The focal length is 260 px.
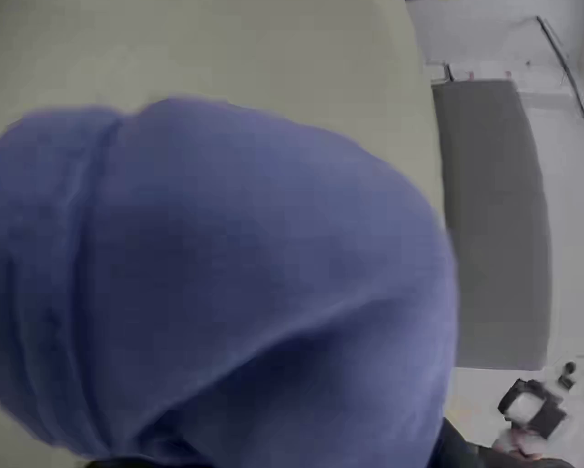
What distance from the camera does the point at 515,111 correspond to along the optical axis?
2.835 ft

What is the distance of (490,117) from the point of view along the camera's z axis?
0.949 m

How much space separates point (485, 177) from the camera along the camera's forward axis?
3.089 feet

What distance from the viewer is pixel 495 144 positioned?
3.009 ft

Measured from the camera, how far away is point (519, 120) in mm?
847

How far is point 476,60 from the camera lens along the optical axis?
206.50 inches

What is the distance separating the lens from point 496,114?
932 millimetres
